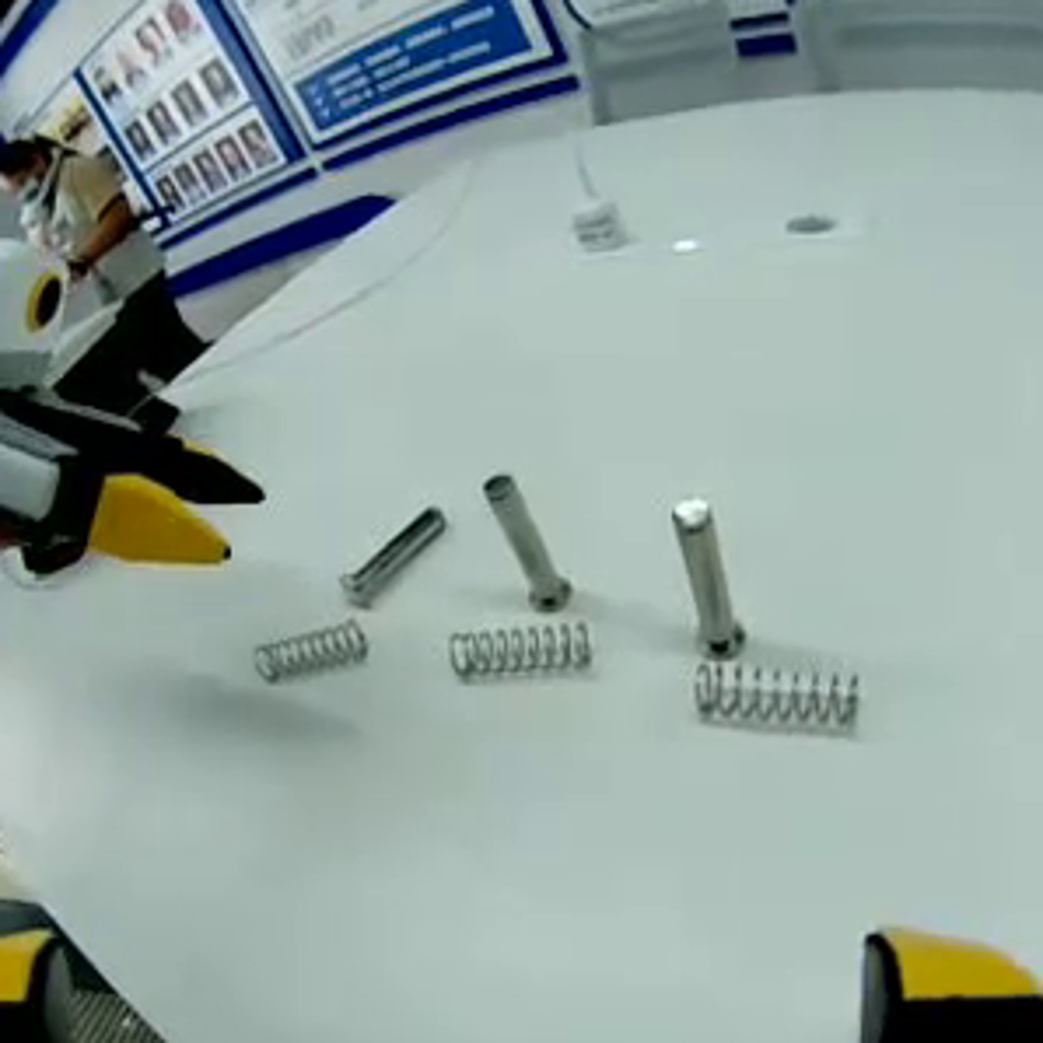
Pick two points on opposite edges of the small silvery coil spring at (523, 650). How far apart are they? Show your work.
Real size ≈ 5.3 cm
Opposite edges: (449, 657), (589, 645)
Size in pixels = √((589 - 449)² + (657 - 645)²) = 141 px
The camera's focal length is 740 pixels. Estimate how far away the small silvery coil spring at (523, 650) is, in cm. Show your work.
Depth = focal length × real size / size in pixels = 740 × 5.3 / 141 = 27.8 cm
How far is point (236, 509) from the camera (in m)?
0.47
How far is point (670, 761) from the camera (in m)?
0.22
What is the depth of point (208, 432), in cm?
61.0
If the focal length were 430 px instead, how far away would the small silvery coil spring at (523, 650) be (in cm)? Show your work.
Depth = focal length × real size / size in pixels = 430 × 5.3 / 141 = 16.2 cm
